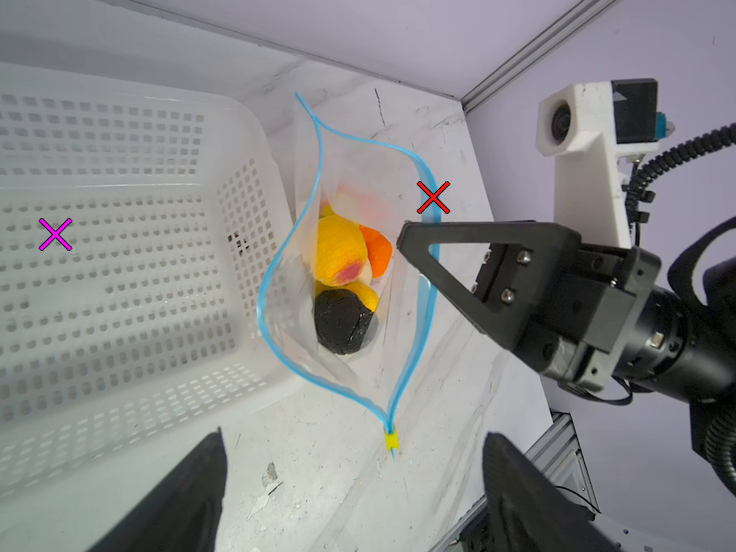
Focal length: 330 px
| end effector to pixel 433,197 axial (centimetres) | 11.9 |
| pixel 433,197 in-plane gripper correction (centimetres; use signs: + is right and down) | (4.4, -3.8) |
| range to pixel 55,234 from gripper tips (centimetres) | 35.0 |
